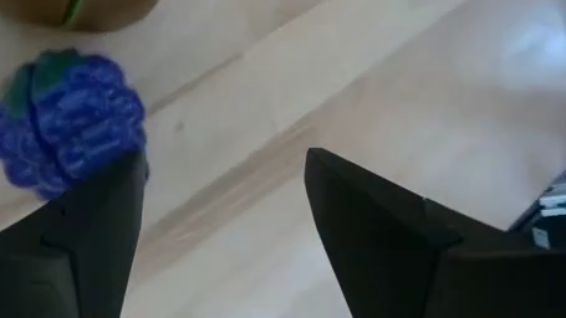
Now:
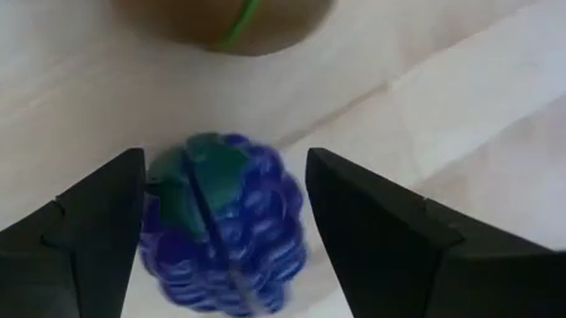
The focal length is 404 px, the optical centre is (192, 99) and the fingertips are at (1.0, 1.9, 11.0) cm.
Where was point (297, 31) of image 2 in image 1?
[136, 11]
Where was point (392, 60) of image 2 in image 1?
[242, 34]
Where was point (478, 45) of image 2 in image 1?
[314, 18]
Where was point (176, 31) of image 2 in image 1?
[25, 13]
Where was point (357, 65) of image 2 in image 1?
[212, 39]
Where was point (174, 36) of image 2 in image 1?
[25, 18]
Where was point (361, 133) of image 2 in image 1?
[222, 96]
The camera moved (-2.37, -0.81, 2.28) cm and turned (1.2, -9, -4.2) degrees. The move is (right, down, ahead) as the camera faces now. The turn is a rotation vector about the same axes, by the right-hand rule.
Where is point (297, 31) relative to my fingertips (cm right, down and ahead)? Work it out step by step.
Match in image 1: (136, 11)
Lens distortion: small
Corrected for the turn = (136, 11) rotated by (-1.2, 9, 4.2) degrees = (206, 19)
Shift in x = 206 − 297 = -91 px
Pixels from centre = 206 − 192 = 14 px
Depth = (focal length × move right − pixels from centre × move ahead) ÷ shift = (404 × (-2.37) − 14 × 2.28) ÷ (-91) = (-957.48 − 31.92) ÷ (-91) = -989.4 ÷ (-91) = 10.9 cm
Right of the camera = (x − centre x) × depth ÷ focal length = (297 − 192) × 10.9 ÷ 404 = 2.8 cm
Down from the camera = (y − centre y) × depth ÷ focal length = (31 − 99) × 10.9 ÷ 404 = -1.8 cm
Offset = (right, down, depth) − fingertips = (2.8, -1.8, 10.9) − (1.0, 1.9, 11.0) = (1.8, -3.7, -0.1) cm
Is that point where the fingertips would close? no
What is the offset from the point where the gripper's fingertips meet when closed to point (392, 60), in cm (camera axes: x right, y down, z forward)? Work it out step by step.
Match in image 1: (242, 34)
Lens distortion: small
Corrected for the turn = (242, 34) rotated by (-1.2, 9, 4.2) degrees = (312, 47)
Shift in x = 312 − 392 = -80 px
Pixels from centre = 312 − 192 = 120 px
Depth = (focal length × move right − pixels from centre × move ahead) ÷ shift = (404 × (-2.37) − 120 × 2.28) ÷ (-80) = (-957.48 − 273.6) ÷ (-80) = -1231.08 ÷ (-80) = 15.4 cm
Right of the camera = (x − centre x) × depth ÷ focal length = (392 − 192) × 15.4 ÷ 404 = 7.6 cm
Down from the camera = (y − centre y) × depth ÷ focal length = (60 − 99) × 15.4 ÷ 404 = -1.5 cm
Offset = (right, down, depth) − fingertips = (7.6, -1.5, 15.4) − (1.0, 1.9, 11.0) = (6.6, -3.4, 4.4) cm
Is that point where the fingertips would close? no
